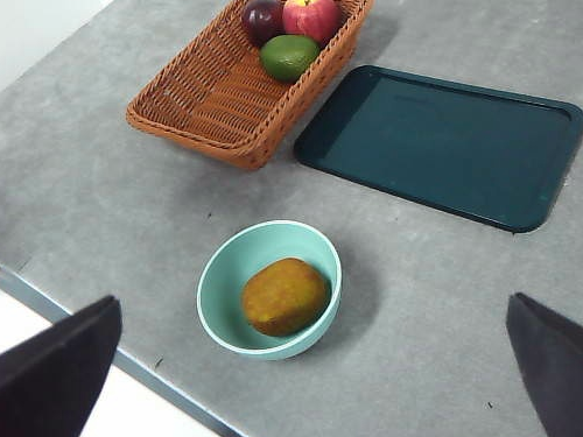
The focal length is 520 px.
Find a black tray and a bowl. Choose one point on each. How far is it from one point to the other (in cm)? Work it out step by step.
Black tray: at (442, 146), depth ≈ 53.7 cm
Bowl: at (218, 309), depth ≈ 43.9 cm
Difference in the image plane ≈ 25.5 cm
Depth difference = 53.7 − 43.9 = 9.8 cm
Distance = √(difference in the image plane² + depth difference²) = √(25.5² + 9.8²) = 27.3 cm
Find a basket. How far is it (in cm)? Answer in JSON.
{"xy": [205, 99], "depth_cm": 66.6}
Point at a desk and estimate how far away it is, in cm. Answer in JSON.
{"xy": [444, 293], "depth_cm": 44.1}
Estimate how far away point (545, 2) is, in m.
0.65
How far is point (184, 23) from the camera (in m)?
0.82
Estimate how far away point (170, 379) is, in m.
0.45
